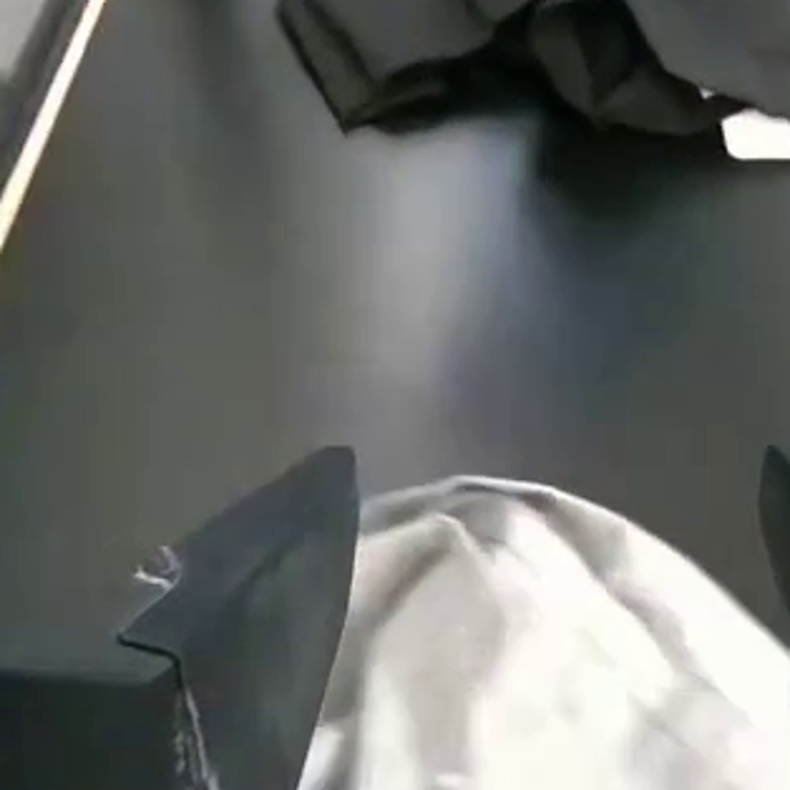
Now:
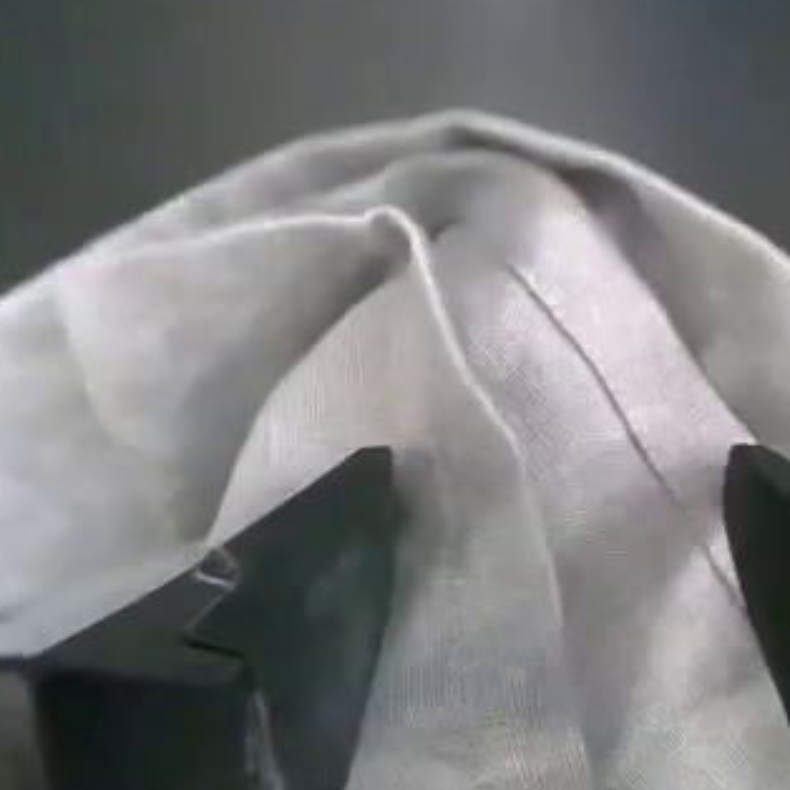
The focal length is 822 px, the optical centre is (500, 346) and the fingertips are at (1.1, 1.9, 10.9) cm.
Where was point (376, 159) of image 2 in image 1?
[418, 505]
